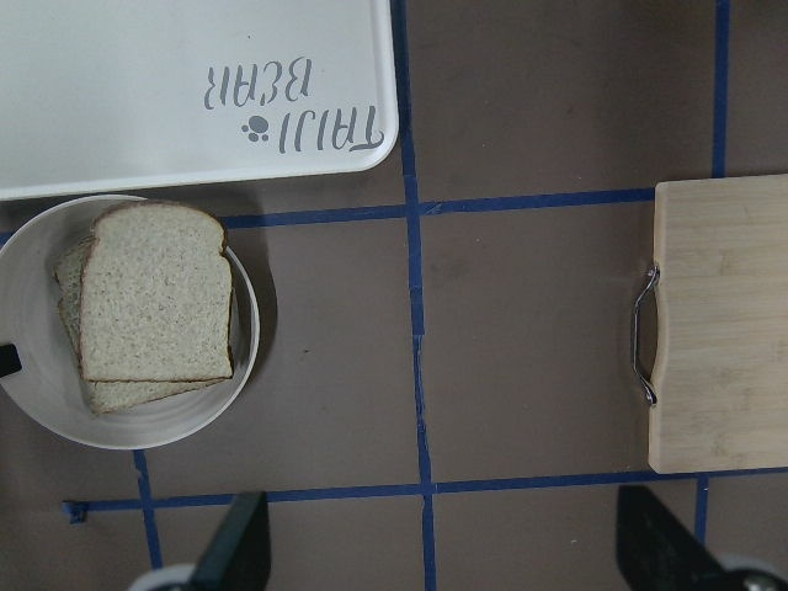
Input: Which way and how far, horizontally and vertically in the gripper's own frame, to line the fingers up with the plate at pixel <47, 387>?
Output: Left: 0.294 m, down: 0.049 m.
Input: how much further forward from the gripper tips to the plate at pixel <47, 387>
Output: Around 0.295 m.
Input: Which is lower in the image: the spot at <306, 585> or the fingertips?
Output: The spot at <306, 585>.
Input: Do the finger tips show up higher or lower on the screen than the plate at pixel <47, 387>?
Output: Lower.
